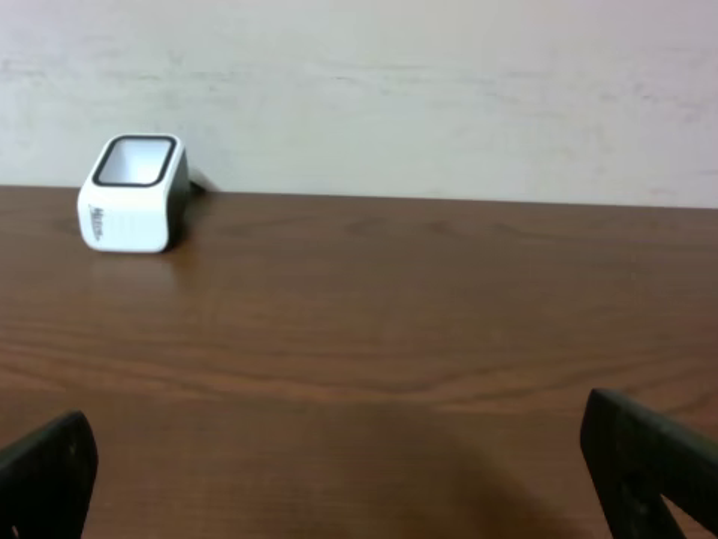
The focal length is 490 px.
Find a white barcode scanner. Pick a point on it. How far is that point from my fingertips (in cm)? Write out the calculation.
Where the fingertips would meet: at (323, 445), depth ~ 9.5 cm
White barcode scanner: at (135, 192), depth ~ 46.3 cm
Forward = object depth - fingertip depth = 46.3 - 9.5 = 36.8 cm
Right of the fingertips ~ -18.1 cm
Down from the fingertips ~ -10.7 cm
Straight-line distance = sqrt(forward**2 + right**2 + down**2) = sqrt(36.8**2 + (-18.1)**2 + (-10.7)**2) = 42.4 cm
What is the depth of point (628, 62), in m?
0.518
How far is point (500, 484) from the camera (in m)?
0.272
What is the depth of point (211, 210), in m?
0.579
